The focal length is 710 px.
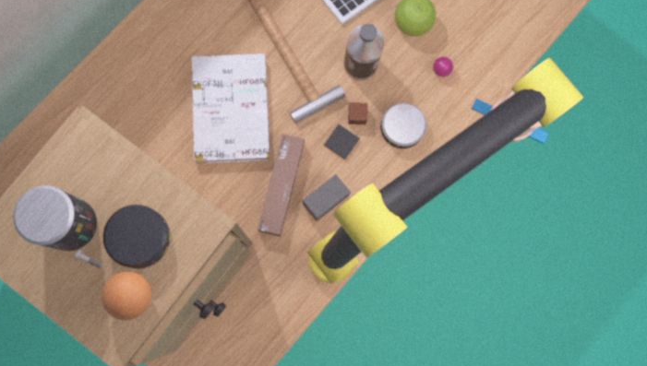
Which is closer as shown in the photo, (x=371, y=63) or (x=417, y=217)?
(x=371, y=63)

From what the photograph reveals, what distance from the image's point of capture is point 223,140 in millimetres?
1324

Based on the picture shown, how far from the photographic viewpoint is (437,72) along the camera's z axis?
1360mm

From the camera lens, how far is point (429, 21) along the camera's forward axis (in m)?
1.342

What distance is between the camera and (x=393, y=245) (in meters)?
2.007

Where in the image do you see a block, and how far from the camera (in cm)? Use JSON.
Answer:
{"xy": [357, 113], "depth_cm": 133.4}

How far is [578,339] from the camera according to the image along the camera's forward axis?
1980 millimetres

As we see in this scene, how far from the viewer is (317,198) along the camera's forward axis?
1.286 metres

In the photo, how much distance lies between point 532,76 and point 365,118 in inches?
18.55

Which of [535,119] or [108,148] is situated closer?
[535,119]

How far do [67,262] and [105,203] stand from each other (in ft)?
0.309

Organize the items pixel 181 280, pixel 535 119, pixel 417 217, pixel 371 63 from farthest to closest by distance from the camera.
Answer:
pixel 417 217 → pixel 371 63 → pixel 181 280 → pixel 535 119

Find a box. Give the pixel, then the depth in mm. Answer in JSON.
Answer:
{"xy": [281, 185], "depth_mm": 1301}

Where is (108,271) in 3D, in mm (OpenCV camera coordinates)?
(-294, 121, 966)

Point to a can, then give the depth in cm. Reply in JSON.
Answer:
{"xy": [54, 218], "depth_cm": 86.6}

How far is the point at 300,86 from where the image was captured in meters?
1.356

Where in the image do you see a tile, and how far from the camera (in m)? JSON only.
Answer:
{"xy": [341, 141], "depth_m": 1.351}

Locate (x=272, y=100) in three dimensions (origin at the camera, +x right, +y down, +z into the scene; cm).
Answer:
(-9.8, -15.9, 136.9)

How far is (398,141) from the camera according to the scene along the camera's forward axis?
132.7 cm

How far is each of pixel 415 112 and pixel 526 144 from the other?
0.844 meters

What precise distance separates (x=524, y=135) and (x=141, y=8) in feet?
2.577
